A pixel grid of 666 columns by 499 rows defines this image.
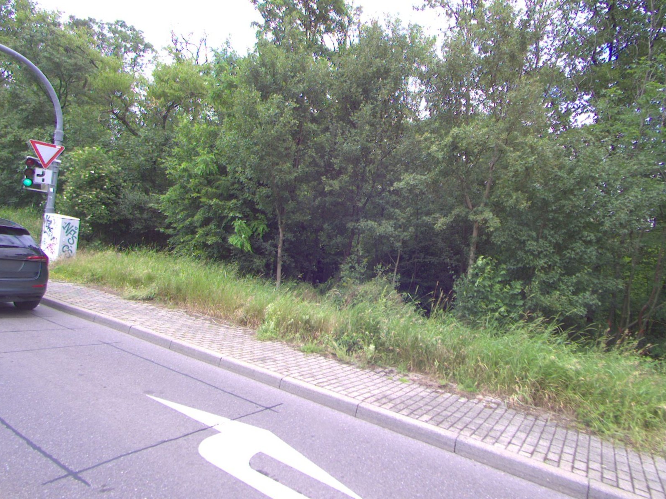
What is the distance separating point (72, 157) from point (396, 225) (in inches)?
540

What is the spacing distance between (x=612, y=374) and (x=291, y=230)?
1124 cm

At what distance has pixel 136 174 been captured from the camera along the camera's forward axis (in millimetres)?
17551

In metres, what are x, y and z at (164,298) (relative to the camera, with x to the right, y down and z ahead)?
(-3.41, 0.96, 8.55)

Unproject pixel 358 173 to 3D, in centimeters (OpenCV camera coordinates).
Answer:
(76, -214, 1212)

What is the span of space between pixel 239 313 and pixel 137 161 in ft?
41.4

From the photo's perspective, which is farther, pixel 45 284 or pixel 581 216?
pixel 581 216

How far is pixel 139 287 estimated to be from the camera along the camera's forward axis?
913cm

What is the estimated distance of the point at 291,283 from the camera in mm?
12391

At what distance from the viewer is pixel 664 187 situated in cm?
815

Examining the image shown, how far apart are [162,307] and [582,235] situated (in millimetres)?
8776

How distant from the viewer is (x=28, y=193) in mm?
21280

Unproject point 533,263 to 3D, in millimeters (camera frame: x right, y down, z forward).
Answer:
(4394, 301, 8750)

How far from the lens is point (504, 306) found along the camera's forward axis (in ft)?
29.0

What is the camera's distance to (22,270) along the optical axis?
634 cm

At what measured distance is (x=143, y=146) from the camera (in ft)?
58.4

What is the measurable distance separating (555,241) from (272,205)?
8.02 meters

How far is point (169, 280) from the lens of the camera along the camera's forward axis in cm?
841

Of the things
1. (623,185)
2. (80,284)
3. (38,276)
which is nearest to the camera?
(38,276)

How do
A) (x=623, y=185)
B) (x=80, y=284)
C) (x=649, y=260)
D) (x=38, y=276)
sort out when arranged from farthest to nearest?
(x=649, y=260) > (x=80, y=284) > (x=623, y=185) > (x=38, y=276)

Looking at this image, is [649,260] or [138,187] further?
[138,187]

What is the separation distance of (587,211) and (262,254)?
9868mm

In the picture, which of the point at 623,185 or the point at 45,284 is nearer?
the point at 45,284
